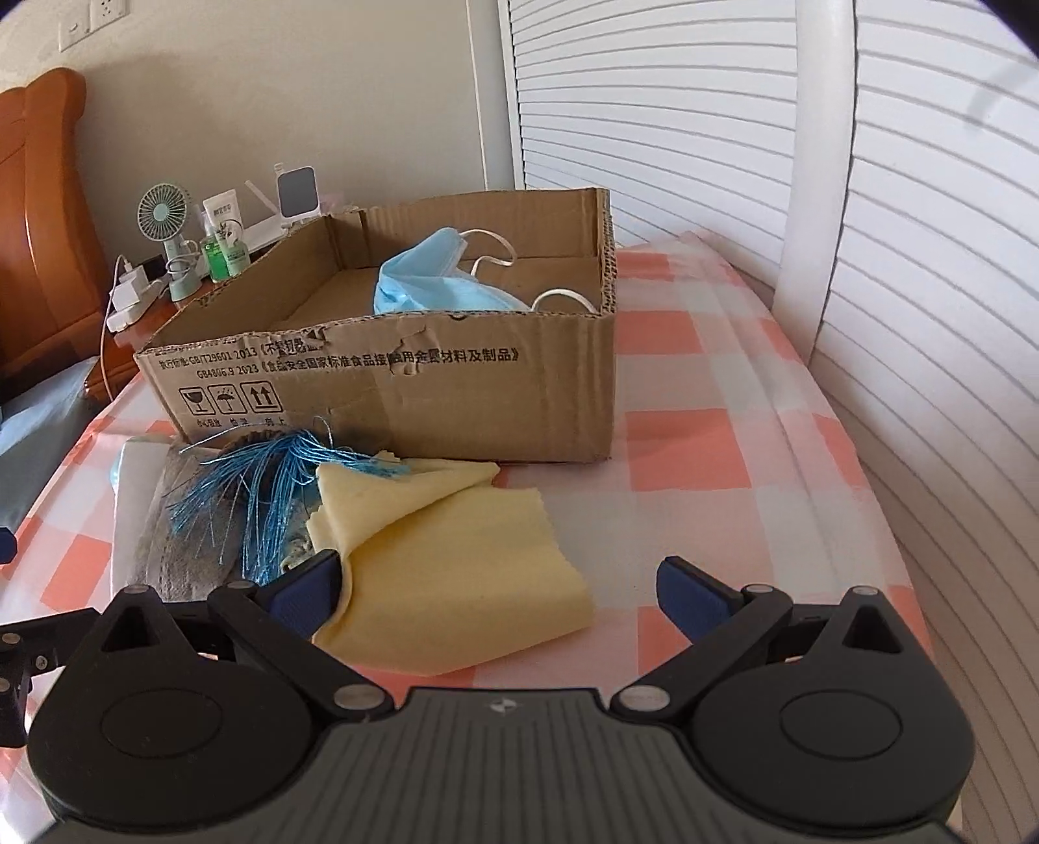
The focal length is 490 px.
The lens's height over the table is 159 mm.
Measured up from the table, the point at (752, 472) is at 0 mm.
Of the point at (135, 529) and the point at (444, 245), the point at (135, 529) is lower.
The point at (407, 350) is 64 mm above the table.
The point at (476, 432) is 22 mm above the table.
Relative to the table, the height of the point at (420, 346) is 66 mm.
